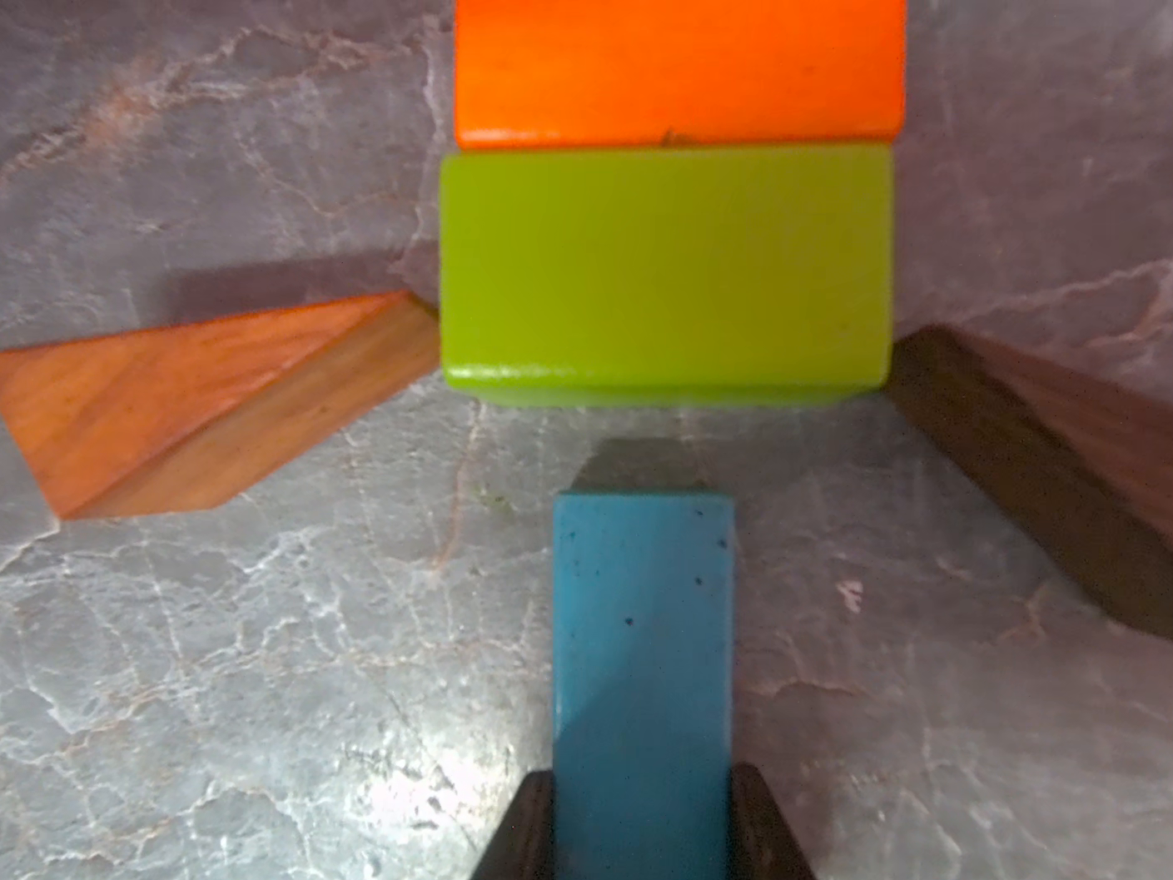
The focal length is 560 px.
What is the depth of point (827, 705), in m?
0.104
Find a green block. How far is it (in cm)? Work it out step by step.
Pixel: (648, 275)
Opposite edges: (441, 277), (891, 273)
Size in pixels = √((891 - 441)² + (277 - 273)²) = 450 px
Physical size ≈ 6.0 cm
Distance from the camera = focal length × physical size / size in pixels = 560 × 6.0 / 450 = 7.5 cm
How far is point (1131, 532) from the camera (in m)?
0.079
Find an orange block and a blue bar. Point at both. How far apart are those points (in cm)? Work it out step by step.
Orange block: pixel (569, 71), depth ≈ 7.5 cm
Blue bar: pixel (642, 650), depth ≈ 9.1 cm
Gap in the image plane ≈ 7.7 cm
Depth gap = 9.1 - 7.5 = 1.6 cm
Distance = √(gap in the image plane² + depth gap²) = √(7.7² + 1.6²) = 7.9 cm
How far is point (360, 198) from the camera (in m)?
0.106
